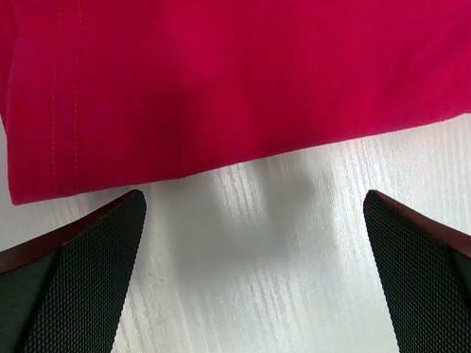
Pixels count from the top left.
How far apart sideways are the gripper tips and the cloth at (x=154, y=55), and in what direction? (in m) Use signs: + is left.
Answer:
+0.038
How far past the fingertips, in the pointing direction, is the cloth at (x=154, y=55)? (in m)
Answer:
0.041
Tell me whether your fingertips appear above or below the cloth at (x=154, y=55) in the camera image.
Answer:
below
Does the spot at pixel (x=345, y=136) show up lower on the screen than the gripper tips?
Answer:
no
